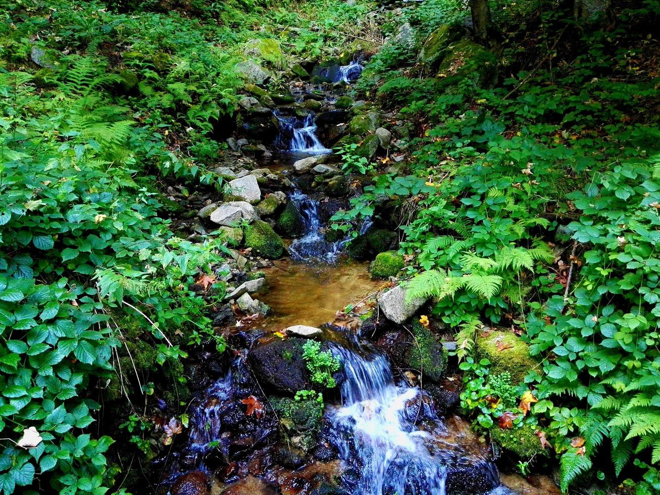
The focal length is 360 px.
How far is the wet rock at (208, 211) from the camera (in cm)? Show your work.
Edges: (215, 203), (201, 218)
Physical size ≈ 36.5 cm
Apparent size = √((215 - 201)² + (218 - 203)²) = 21 px
Distance from the camera = focal length × physical size / apparent size = 360 × 36.5 / 21 = 625.7 cm
